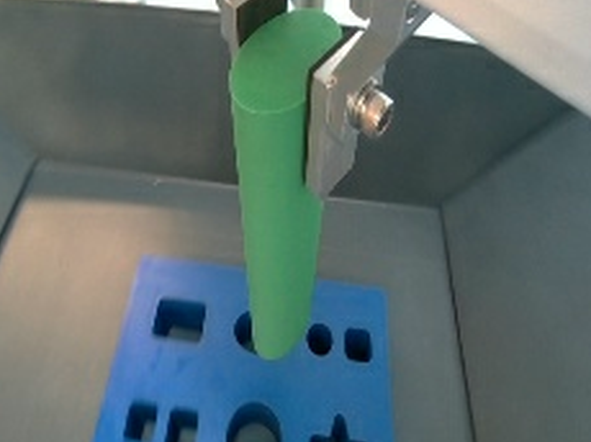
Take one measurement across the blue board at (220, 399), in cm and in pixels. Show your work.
Physical size ≈ 22.6 cm
Edges: (106, 399), (389, 399)
Size in pixels = 389 − 106 = 283 px
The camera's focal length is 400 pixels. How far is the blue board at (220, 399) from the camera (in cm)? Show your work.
Depth = focal length × physical size / size in pixels = 400 × 22.6 / 283 = 31.9 cm
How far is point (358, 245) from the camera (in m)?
0.446
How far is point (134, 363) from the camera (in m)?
0.330
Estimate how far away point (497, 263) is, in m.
0.394
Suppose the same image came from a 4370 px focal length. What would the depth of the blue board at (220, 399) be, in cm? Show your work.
Depth = focal length × physical size / size in pixels = 4370 × 22.6 / 283 = 349.0 cm
